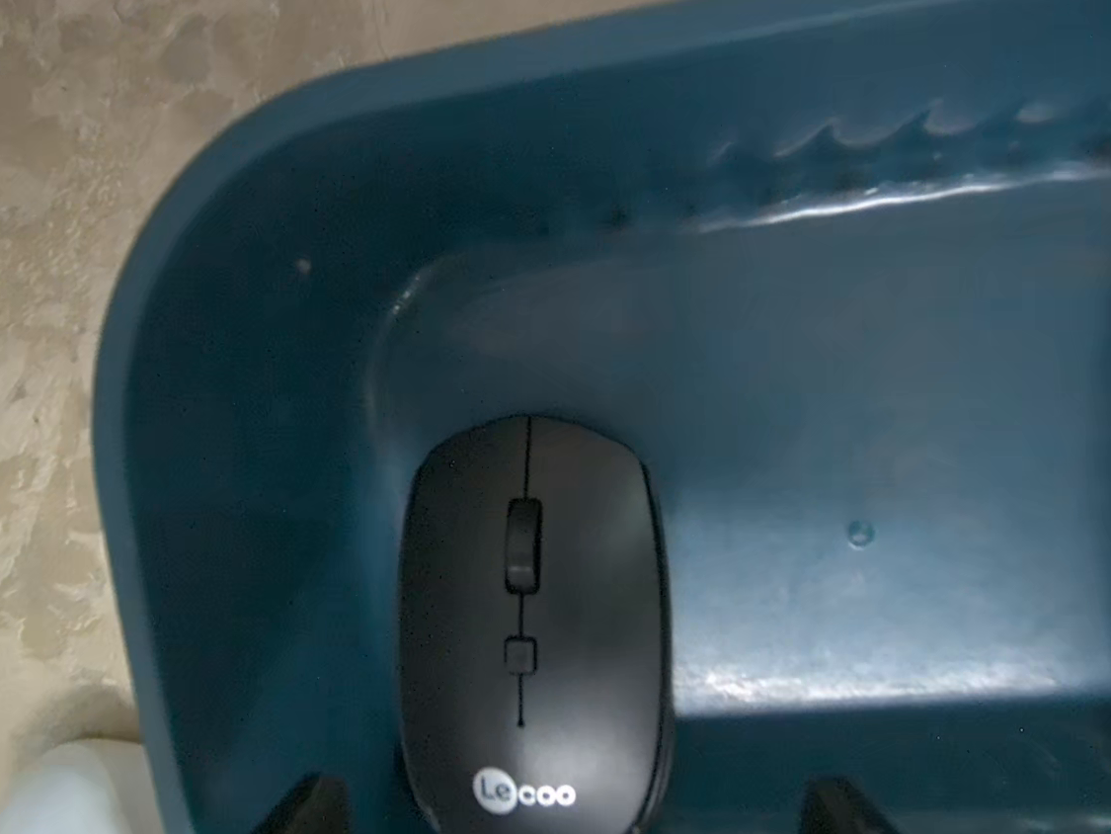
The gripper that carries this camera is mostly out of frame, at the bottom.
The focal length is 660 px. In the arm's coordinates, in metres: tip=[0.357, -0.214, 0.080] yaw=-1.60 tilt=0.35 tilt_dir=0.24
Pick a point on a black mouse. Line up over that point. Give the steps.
Black mouse: at (535, 624)
Going straight down, the gripper lands at: (595, 694)
Gap right in the picture: about -0.011 m
Gap up in the picture: about 0.013 m
Picture right, in the arm's axes = (cos(yaw), sin(yaw)) = (cos(-1.60), sin(-1.60)) = (-0.029, -1.000)
Picture up, in the arm's axes = (-sin(yaw), cos(yaw)) = (1.000, -0.029)
Move = gap right * picture right + gap up * picture up = -0.011 * (-0.029, -1.000) + 0.013 * (1.000, -0.029) = (0.013, 0.011) m
New position = tip + move = (0.357, -0.214) + (0.013, 0.011) = (0.370, -0.203) m
Distance to move = sqrt(0.013^2 + 0.011^2) = 0.017 m
Lined up before the move (within 0.02 m)? 0.017 < 0.02, so yes
